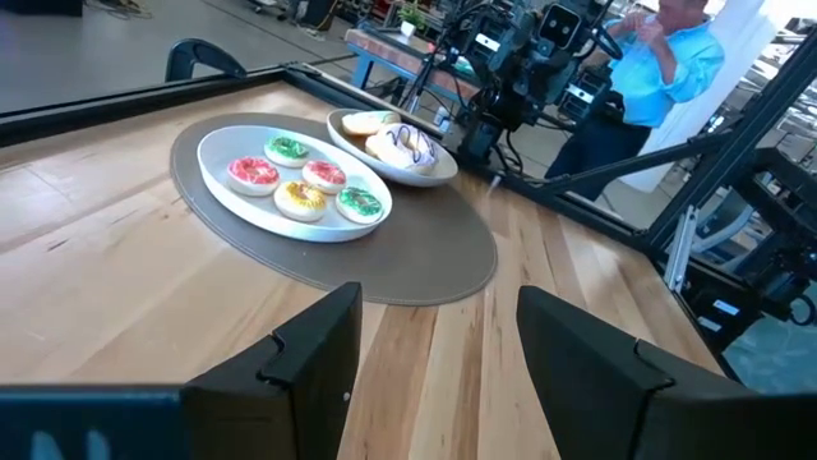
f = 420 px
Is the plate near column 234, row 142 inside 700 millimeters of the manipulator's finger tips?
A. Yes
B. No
A. Yes
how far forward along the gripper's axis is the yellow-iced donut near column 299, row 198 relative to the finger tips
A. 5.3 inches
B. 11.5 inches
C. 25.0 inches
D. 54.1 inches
B. 11.5 inches
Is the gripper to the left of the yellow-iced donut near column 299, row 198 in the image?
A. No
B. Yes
A. No
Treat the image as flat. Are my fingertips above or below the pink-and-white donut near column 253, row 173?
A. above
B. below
B. below
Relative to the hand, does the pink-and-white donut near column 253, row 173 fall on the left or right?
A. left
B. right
A. left
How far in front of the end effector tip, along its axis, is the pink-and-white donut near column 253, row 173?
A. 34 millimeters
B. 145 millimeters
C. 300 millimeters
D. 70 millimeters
C. 300 millimeters
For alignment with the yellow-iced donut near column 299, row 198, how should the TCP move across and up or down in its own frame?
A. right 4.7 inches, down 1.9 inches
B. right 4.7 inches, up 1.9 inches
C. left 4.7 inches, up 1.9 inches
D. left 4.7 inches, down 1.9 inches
D. left 4.7 inches, down 1.9 inches
